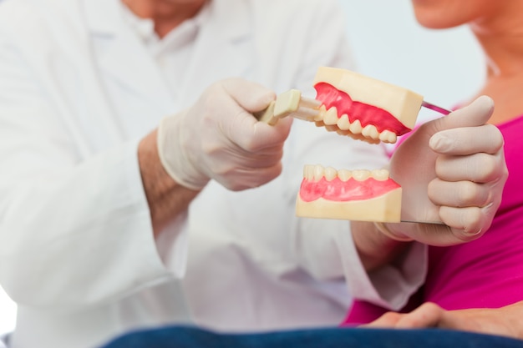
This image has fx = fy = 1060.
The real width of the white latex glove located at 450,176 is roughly 11.6 centimetres.
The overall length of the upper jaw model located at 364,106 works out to 7.5 centimetres.
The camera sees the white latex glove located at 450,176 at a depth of 77.6 centimetres.
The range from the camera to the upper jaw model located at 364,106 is 77.3 centimetres.
